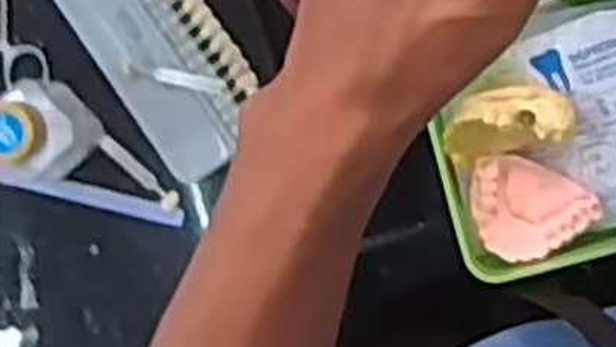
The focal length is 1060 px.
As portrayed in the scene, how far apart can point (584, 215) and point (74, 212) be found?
0.893 ft

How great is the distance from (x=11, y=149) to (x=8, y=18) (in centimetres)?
10.3

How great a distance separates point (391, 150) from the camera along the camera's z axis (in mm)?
305

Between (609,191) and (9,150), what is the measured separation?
0.299 metres

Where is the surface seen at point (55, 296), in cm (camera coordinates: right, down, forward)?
(-13.8, 6.7, 60.5)

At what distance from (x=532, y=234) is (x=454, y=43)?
0.274 metres

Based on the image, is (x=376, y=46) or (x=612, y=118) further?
(x=612, y=118)

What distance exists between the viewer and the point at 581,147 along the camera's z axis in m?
0.543

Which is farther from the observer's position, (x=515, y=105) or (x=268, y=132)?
(x=515, y=105)

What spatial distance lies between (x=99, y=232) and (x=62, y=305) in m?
0.049

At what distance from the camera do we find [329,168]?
0.983ft

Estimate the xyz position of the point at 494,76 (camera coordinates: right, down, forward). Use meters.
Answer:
(0.099, -0.052, 0.561)

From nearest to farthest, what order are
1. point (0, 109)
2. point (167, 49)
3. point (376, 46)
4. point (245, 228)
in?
point (376, 46), point (245, 228), point (0, 109), point (167, 49)

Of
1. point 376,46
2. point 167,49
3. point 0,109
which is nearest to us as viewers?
point 376,46

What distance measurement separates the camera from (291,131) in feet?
1.008

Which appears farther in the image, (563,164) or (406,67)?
(563,164)

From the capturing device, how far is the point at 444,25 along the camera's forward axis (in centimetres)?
28.4

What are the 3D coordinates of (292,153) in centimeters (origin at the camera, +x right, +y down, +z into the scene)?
(-0.4, -0.6, 30.8)

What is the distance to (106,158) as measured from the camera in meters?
0.591

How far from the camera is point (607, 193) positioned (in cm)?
54.2

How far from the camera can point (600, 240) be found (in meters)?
0.535

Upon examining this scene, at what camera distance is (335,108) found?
0.297 meters

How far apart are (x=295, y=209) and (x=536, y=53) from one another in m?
0.267
